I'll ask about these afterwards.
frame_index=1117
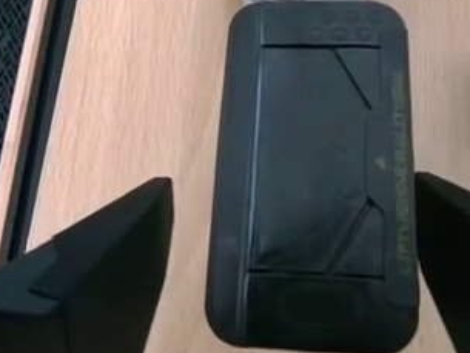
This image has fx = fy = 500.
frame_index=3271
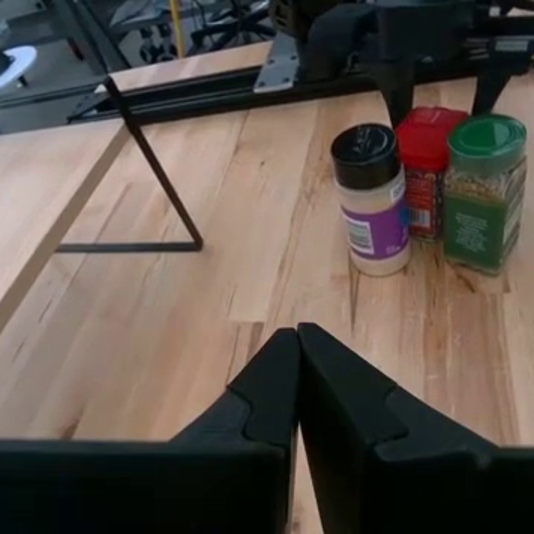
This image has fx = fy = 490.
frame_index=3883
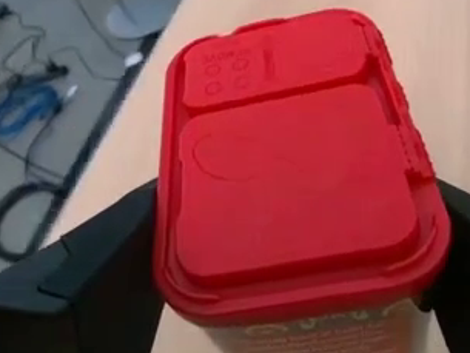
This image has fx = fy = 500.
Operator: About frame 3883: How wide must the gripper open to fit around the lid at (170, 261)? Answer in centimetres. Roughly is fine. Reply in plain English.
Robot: The real-world width of the lid at (170, 261) is close to 5 centimeters.
